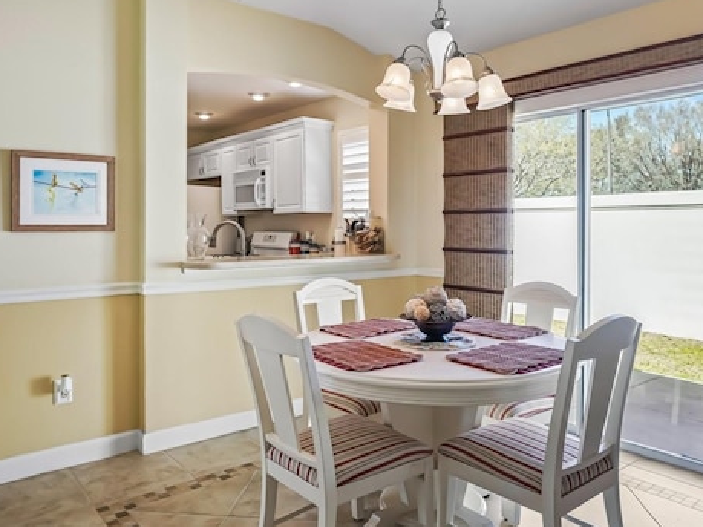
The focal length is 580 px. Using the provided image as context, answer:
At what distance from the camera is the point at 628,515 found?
2.61 meters

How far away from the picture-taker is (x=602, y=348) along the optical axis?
5.99 feet

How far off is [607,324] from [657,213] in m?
1.63

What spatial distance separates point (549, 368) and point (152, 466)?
2134 mm

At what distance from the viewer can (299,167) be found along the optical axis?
508 centimetres

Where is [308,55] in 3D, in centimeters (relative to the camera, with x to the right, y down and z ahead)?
(-29, -142, 386)

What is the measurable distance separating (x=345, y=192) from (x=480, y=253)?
1582mm

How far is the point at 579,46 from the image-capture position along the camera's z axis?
3.31 metres

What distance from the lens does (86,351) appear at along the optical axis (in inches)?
123

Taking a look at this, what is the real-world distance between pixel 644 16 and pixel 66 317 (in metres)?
3.43

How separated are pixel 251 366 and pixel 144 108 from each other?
5.91 ft

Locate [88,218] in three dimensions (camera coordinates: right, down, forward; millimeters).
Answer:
(-1405, -243, 3065)

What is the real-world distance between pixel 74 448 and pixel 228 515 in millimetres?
1063

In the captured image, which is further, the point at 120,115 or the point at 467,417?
the point at 120,115

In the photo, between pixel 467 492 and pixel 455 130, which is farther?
pixel 455 130

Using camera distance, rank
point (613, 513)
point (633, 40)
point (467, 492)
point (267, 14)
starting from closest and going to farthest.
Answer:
point (613, 513) < point (467, 492) < point (633, 40) < point (267, 14)

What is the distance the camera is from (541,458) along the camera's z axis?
1977 mm

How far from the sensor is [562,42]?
3.39 m

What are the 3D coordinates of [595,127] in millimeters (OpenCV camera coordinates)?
(1423, -795, 3356)

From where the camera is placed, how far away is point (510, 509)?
250cm

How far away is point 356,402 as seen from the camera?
105 inches

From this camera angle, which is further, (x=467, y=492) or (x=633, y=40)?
(x=633, y=40)

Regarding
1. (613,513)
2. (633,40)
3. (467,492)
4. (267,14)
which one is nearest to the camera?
(613,513)
